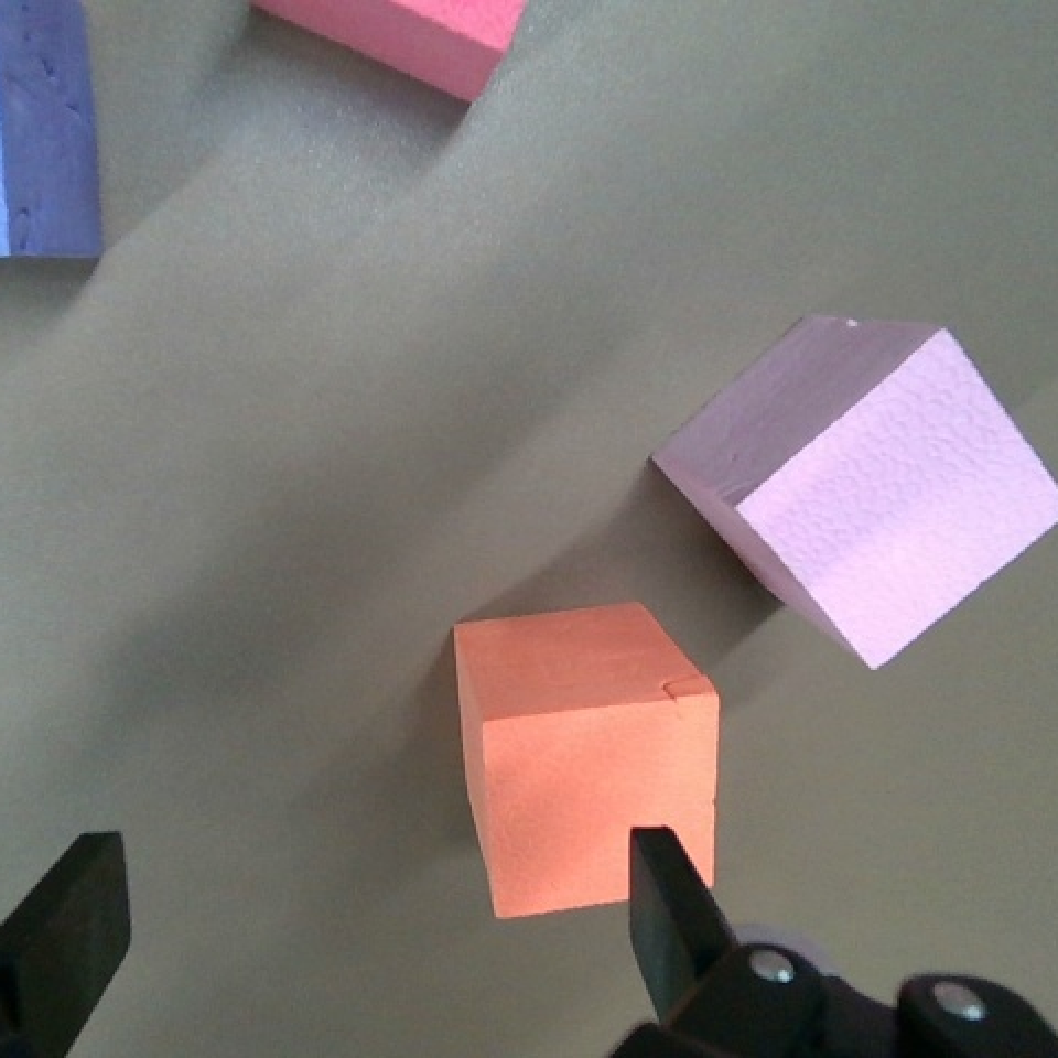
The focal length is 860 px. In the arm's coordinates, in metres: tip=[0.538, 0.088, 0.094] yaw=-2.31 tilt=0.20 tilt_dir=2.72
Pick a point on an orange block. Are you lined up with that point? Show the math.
Orange block: pixel (591, 721)
Where the gripper would land: (376, 632)
Offset right in the image ≈ 0.052 m
Offset up in the image ≈ 0.001 m
Image right, in the arm's axes = (cos(yaw), sin(yaw)) = (cos(-2.31), sin(-2.31)) = (-0.674, -0.739)
Image up, in the arm's axes = (-sin(yaw), cos(yaw)) = (0.739, -0.674)
Move = offset right · image right + offset up · image up = 0.052 · (-0.674, -0.739) + 0.001 · (0.739, -0.674) = (-0.034, -0.039) m
Goal = tip + move = (0.538, 0.088) + (-0.034, -0.039) = (0.504, 0.049) m
Length of the move = √((-0.034)² + (-0.039)²) = 0.052 m
Lined up (within 0.02 m)? 0.052 ≥ 0.02, so no
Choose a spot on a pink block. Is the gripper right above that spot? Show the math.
Pink block: pixel (860, 468)
Where the gripper would land: (376, 632)
Offset right in the image ≈ 0.110 m
Offset up in the image ≈ 0.062 m
Image right, in the arm's axes = (cos(yaw), sin(yaw)) = (cos(-2.31), sin(-2.31)) = (-0.674, -0.739)
Image up, in the arm's axes = (-sin(yaw), cos(yaw)) = (0.739, -0.674)
Move = offset right · image right + offset up · image up = 0.110 · (-0.674, -0.739) + 0.062 · (0.739, -0.674) = (-0.028, -0.123) m
Goal = tip + move = (0.538, 0.088) + (-0.028, -0.123) = (0.510, -0.035) m
Length of the move = √((-0.028)² + (-0.123)²) = 0.126 m
Lined up (within 0.02 m)? 0.126 ≥ 0.02, so no
